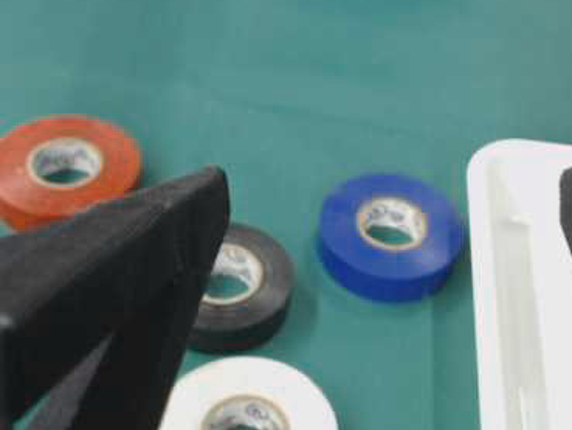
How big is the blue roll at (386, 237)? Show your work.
Physical size: about 7.1 cm
Opposite edges: (318, 237), (462, 237)
Size in pixels = 462 - 318 = 144 px
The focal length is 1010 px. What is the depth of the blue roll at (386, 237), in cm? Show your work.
Distance from the camera = focal length * physical size / size in pixels = 1010 * 7.1 / 144 = 49.8 cm
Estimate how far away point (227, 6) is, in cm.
63.5
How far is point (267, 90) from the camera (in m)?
0.580
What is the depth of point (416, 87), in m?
0.608
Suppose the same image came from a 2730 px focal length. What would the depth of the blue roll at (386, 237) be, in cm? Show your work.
Distance from the camera = focal length * physical size / size in pixels = 2730 * 7.1 / 144 = 134.6 cm
